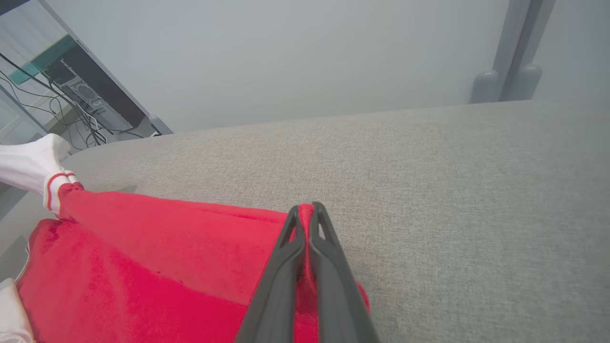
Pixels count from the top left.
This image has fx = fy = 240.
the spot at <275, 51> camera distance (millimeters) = 447
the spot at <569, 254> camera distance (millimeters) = 126
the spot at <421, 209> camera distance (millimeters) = 171
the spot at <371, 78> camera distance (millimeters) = 461
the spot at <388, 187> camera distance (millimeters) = 192
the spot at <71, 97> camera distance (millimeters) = 955
